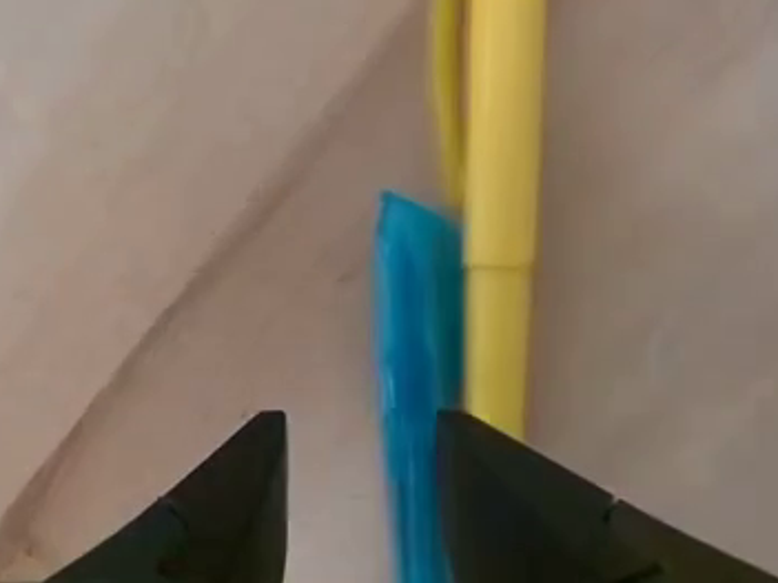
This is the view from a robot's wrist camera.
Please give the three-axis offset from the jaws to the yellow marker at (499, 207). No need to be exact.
22 mm right, 33 mm up, 20 mm forward.

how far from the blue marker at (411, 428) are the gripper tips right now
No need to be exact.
Around 21 mm.

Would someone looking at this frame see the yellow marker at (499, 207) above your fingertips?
Yes.

